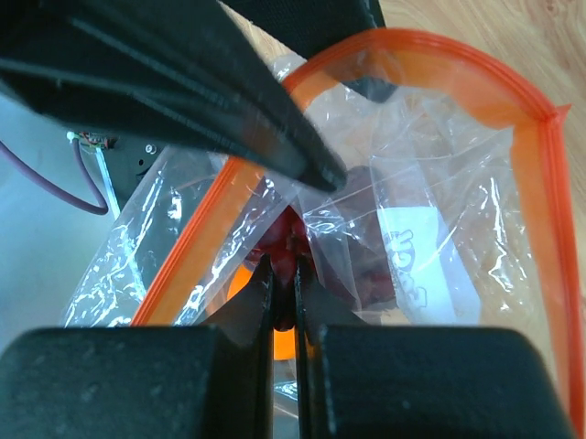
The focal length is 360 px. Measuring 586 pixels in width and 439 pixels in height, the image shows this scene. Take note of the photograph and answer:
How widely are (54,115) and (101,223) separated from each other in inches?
13.28

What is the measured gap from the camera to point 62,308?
0.411 m

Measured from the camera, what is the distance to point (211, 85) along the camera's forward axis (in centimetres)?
6.7

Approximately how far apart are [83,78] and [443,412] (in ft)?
0.265

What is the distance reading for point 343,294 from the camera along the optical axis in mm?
127

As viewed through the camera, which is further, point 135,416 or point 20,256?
point 20,256

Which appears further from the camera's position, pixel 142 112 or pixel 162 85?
pixel 142 112

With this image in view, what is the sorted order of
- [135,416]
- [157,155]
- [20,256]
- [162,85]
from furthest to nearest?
[20,256] → [157,155] → [162,85] → [135,416]

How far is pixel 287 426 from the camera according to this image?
290 millimetres

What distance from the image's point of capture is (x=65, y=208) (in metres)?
0.417

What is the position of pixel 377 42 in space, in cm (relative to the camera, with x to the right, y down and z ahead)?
(2.4, -4.7, 9.4)

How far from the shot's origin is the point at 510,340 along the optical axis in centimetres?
3.4

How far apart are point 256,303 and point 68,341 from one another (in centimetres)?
6.2

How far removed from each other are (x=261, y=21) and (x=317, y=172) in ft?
0.166

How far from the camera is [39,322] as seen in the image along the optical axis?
42.8cm

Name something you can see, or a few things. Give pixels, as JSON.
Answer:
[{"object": "white printed label", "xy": [412, 265]}, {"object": "zip-top bag", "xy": [449, 155]}]

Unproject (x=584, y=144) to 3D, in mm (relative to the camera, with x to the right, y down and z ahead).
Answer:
(185, -46, 218)

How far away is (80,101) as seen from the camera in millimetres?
90
